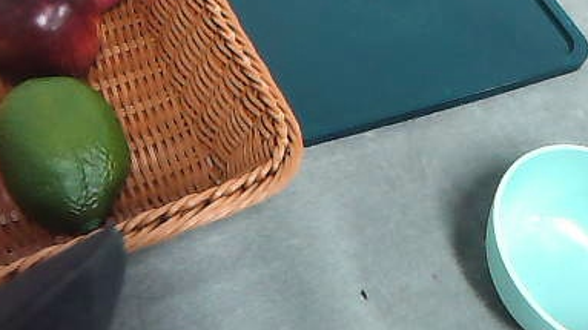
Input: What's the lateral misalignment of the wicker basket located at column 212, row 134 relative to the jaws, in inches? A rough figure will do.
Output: 4 in to the left, more or less.
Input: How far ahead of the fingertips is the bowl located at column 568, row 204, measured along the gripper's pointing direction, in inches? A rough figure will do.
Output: Roughly 11 in.
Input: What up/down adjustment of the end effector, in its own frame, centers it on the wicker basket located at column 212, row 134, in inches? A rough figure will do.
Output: Move the gripper 4 in down.
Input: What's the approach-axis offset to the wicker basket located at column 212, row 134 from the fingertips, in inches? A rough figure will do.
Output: I'd say 10 in.
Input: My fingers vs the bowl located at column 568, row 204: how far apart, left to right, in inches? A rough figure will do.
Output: It comes to 5 in to the right.
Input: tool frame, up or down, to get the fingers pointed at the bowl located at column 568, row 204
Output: It's down in the gripper's frame.
